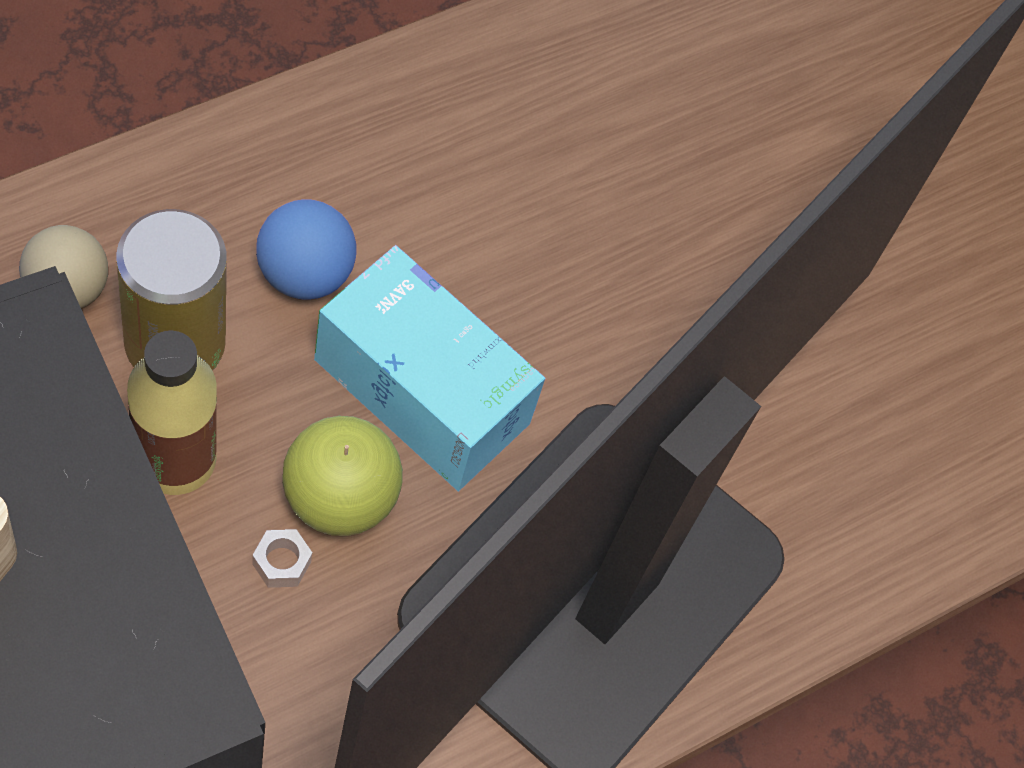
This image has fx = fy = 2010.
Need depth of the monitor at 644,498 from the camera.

Somewhere near 1.08 m.

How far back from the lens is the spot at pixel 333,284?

The spot at pixel 333,284 sits about 1.32 m away.

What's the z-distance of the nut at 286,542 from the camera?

I'd estimate 1.26 m.

